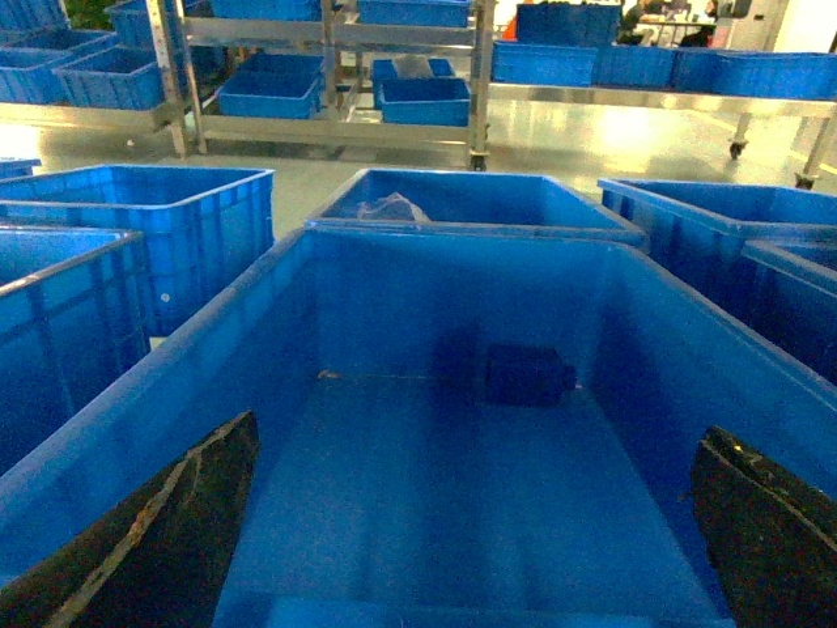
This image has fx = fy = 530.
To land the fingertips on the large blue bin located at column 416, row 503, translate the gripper 1.8 centimetres left, 24.6 centimetres down and 19.8 centimetres forward.
